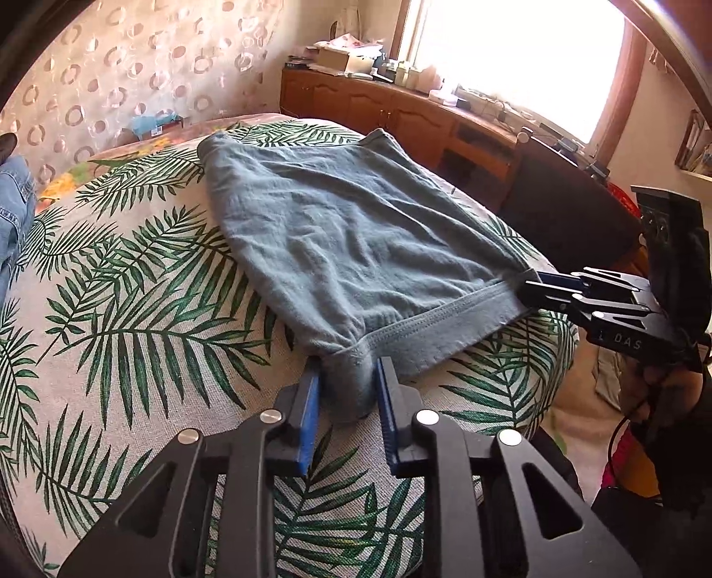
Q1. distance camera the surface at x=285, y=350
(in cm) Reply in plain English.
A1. From the viewpoint of this photo, the surface at x=285, y=350 is 13.3 centimetres away.

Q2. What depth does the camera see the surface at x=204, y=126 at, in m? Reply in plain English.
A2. Relative to the camera, the surface at x=204, y=126 sits at a depth of 0.965 metres.

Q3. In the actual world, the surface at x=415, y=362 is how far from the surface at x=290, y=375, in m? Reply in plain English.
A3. Straight-line distance, the surface at x=415, y=362 to the surface at x=290, y=375: 0.061 metres.

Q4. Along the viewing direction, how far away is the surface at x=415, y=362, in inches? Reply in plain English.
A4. The camera is separated from the surface at x=415, y=362 by 5.1 inches.

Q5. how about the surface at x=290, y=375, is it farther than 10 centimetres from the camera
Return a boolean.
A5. true

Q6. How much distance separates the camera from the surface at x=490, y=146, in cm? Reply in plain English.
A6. Seen from the camera, the surface at x=490, y=146 lies at a depth of 92.1 centimetres.

